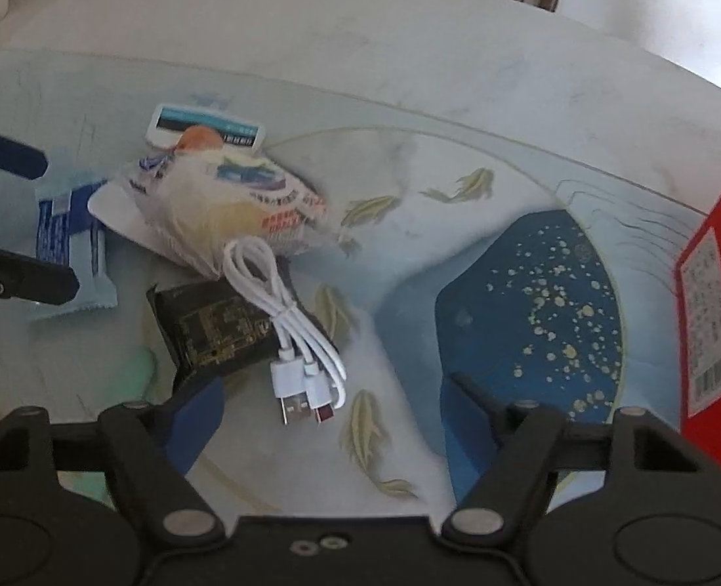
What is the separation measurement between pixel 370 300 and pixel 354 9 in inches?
13.43

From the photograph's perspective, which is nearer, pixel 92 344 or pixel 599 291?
pixel 92 344

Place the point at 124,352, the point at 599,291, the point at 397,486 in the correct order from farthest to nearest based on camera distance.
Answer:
the point at 599,291 > the point at 124,352 > the point at 397,486

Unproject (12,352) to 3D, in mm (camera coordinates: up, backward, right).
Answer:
(-32, -198, -172)

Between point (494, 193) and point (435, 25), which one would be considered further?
point (435, 25)

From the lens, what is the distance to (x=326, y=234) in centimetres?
24.8

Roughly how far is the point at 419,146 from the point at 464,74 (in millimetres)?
112

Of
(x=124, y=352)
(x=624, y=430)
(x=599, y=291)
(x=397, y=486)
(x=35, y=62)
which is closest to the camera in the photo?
(x=624, y=430)

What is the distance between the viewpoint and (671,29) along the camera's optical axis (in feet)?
2.900

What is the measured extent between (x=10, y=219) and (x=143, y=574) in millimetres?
290

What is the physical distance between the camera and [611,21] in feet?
3.091

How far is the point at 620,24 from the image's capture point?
3.081ft

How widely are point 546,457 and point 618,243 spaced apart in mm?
238

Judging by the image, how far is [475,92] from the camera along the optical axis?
348mm

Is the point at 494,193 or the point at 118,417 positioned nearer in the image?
the point at 118,417

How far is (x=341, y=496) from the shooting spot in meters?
0.180

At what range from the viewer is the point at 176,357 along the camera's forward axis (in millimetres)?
181

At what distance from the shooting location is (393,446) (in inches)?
7.60

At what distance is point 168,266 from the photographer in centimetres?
23.5

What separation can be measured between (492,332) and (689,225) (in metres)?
0.191

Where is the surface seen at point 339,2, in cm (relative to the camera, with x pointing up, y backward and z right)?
(29.5, -43.6, -1.8)

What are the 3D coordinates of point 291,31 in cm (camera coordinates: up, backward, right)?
(23.2, -38.9, -6.0)

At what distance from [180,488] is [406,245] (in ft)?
0.668
